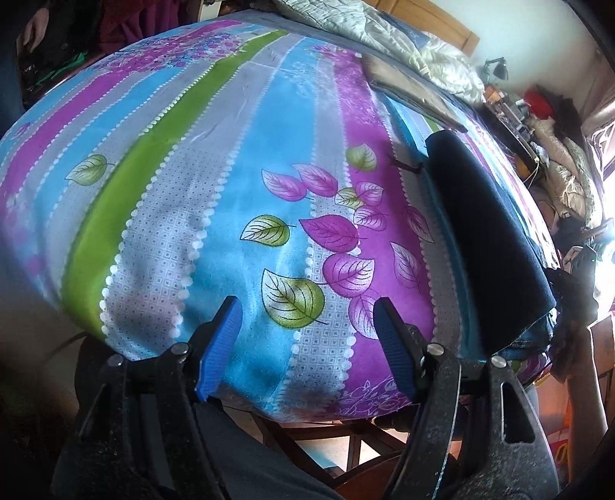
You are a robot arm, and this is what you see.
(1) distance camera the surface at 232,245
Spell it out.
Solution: Sixteen centimetres.
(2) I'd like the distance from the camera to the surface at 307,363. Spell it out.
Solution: Fourteen centimetres.
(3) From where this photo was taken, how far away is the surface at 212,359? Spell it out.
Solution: Eight centimetres.
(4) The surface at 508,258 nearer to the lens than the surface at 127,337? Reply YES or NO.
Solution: NO.
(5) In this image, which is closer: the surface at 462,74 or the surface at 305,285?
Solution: The surface at 305,285.
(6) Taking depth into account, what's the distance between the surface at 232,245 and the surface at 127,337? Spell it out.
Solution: Ten centimetres.
